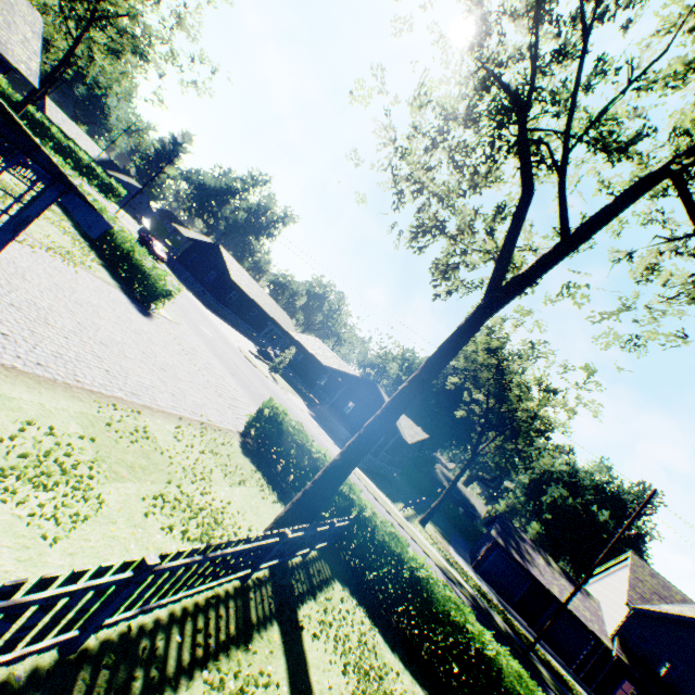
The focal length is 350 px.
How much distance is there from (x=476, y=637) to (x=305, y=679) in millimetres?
5938

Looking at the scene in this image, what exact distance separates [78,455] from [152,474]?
1.57m

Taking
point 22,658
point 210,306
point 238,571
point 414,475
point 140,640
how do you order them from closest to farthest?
point 22,658
point 140,640
point 238,571
point 210,306
point 414,475

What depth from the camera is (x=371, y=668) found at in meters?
7.71

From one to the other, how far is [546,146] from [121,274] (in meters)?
21.3

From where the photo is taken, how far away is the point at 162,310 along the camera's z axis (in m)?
21.0

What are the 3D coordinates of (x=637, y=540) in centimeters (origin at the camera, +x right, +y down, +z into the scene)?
(4767, 3163, 5703)

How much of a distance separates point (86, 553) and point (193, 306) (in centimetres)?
3079

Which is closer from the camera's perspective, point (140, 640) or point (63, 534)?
point (140, 640)

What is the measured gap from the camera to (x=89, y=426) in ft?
23.7

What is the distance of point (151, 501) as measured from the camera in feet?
22.3

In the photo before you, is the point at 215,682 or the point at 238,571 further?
the point at 238,571

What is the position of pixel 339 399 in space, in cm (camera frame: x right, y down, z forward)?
(-99, 624, 4203)

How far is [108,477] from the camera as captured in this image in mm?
6359

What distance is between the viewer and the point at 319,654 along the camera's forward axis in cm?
688

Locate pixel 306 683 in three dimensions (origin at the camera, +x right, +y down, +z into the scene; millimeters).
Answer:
(-705, 5822, 6020)

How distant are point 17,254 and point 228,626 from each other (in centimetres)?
1323

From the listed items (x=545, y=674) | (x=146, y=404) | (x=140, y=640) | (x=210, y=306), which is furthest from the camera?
(x=210, y=306)

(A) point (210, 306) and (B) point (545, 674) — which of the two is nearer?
(B) point (545, 674)

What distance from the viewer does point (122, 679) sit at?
13.1 ft

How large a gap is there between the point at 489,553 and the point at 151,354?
33.5 meters

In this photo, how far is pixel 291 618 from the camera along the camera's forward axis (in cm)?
705

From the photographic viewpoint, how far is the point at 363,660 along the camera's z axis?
759 cm
